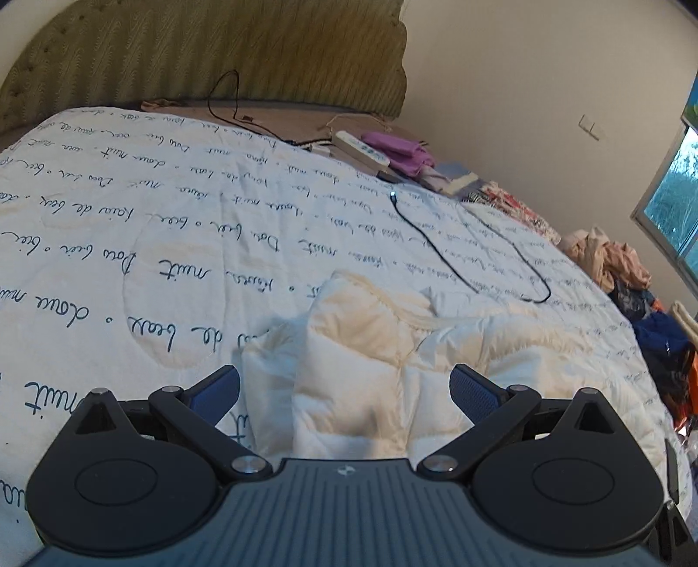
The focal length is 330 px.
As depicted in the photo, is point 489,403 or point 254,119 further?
point 254,119

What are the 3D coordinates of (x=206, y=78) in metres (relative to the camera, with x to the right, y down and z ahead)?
(-0.376, -0.573, 0.690)

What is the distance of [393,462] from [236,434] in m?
0.145

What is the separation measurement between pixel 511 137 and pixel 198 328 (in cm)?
206.8

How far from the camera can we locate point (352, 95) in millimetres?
1331

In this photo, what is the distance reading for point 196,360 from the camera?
199mm

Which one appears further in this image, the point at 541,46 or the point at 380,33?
the point at 541,46

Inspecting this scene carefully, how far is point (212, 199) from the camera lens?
338mm

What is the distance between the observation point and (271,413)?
0.178 meters

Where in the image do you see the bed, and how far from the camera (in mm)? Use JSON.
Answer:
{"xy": [131, 227], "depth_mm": 255}

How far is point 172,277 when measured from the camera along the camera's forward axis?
239mm

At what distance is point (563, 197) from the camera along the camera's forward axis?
64.75 inches

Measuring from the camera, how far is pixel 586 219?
1618mm

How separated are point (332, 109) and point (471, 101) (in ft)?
3.321

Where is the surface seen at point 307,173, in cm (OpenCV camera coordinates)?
(-6.0, -18.4, 49.0)

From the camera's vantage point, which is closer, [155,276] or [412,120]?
[155,276]

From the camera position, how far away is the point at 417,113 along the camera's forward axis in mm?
1872

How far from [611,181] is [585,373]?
2.004 meters
